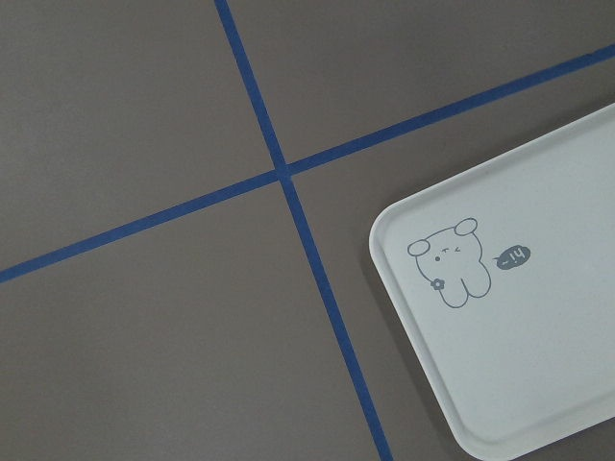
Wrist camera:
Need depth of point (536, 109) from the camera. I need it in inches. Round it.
It's about 14 in away.
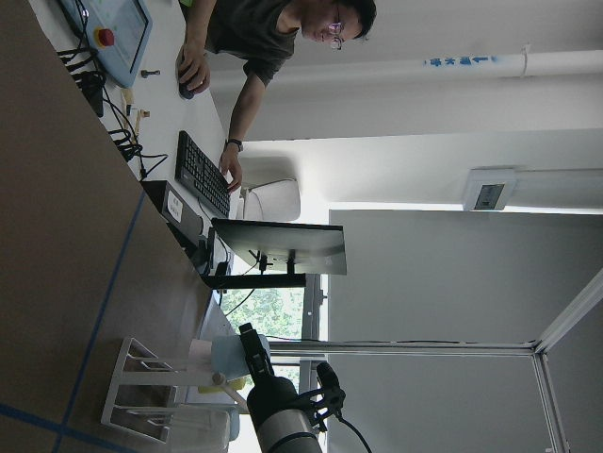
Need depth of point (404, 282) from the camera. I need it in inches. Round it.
It's about 106 in away.
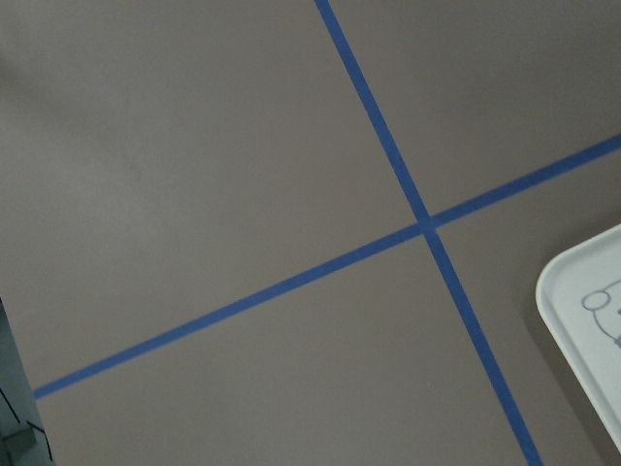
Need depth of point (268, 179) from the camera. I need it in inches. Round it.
It's about 15 in away.
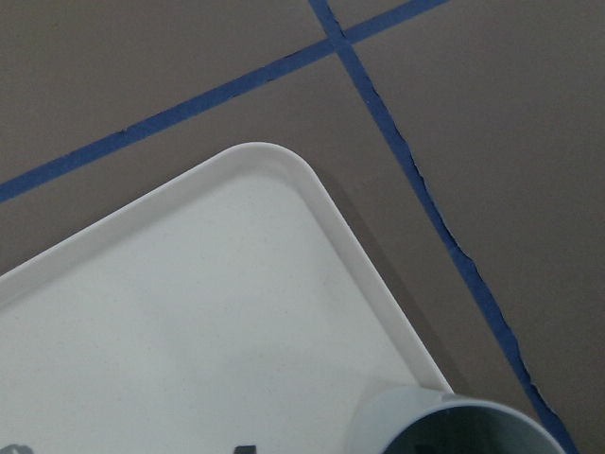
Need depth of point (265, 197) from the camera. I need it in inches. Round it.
It's about 9 in away.
